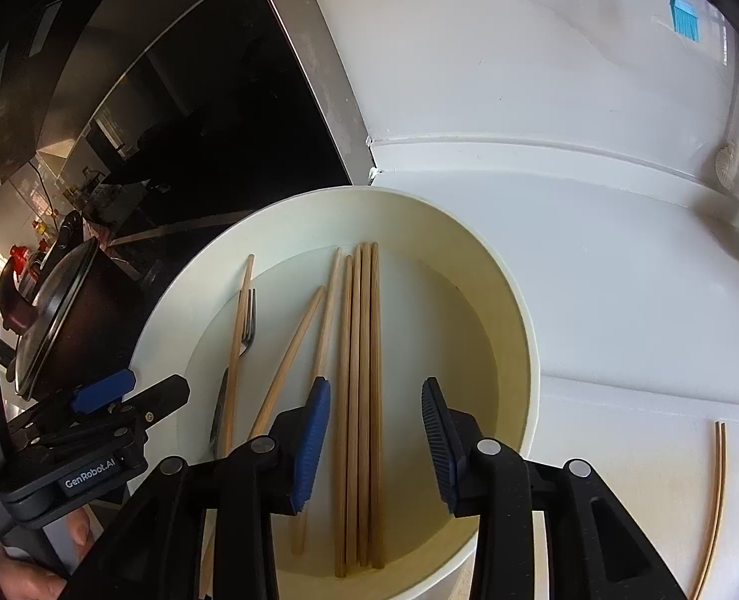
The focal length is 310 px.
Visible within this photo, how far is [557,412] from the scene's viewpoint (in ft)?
0.518

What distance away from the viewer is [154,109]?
0.268 m

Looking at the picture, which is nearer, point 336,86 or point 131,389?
point 131,389

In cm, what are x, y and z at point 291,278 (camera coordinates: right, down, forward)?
(-6.8, -2.0, 26.7)

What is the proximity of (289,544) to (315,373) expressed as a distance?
0.119m

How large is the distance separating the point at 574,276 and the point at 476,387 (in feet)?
0.442

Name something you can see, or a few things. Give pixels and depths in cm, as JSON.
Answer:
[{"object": "white counter", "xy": [598, 287], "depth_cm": 20.1}]

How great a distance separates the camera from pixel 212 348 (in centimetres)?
25.2

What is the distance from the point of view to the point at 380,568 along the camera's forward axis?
0.400 ft

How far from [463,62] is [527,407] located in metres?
0.309

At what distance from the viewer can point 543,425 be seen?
0.513 ft

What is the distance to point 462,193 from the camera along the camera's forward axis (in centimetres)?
30.6

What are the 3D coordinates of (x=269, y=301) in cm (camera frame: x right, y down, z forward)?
(-8.7, 0.1, 26.0)

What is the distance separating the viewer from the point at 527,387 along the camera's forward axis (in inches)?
4.52

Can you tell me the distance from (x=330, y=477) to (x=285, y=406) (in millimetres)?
60

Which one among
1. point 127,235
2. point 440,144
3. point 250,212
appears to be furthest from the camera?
point 127,235

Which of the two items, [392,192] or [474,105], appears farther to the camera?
[474,105]

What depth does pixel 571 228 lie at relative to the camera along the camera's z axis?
0.792 feet
